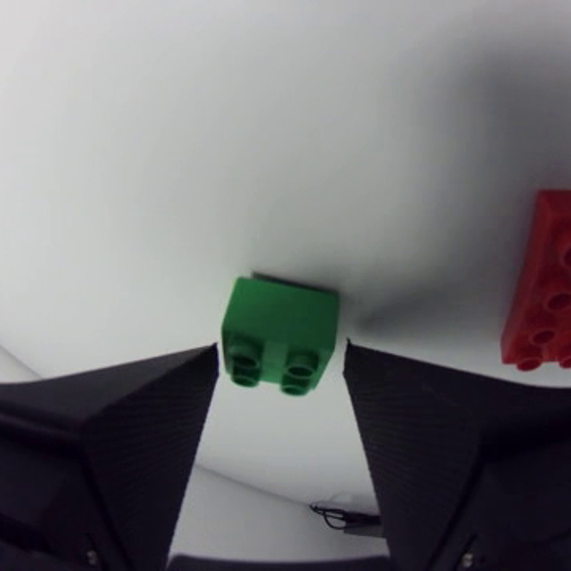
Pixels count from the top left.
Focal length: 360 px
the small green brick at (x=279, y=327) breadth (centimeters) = 3.2
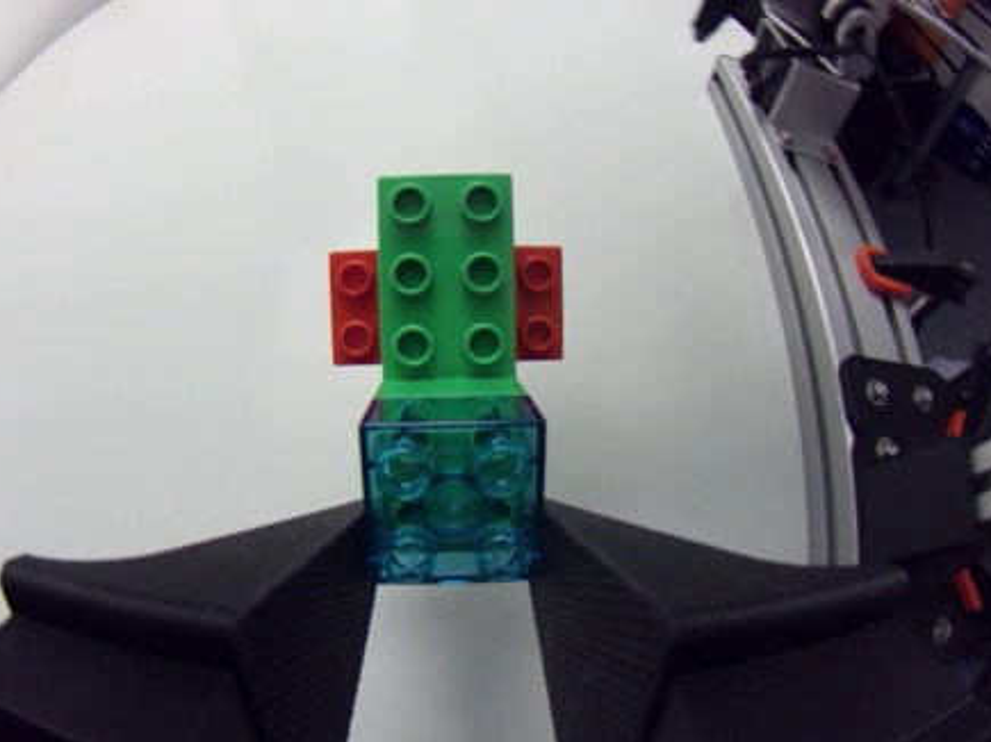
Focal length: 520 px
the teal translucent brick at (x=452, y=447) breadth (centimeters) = 3.1
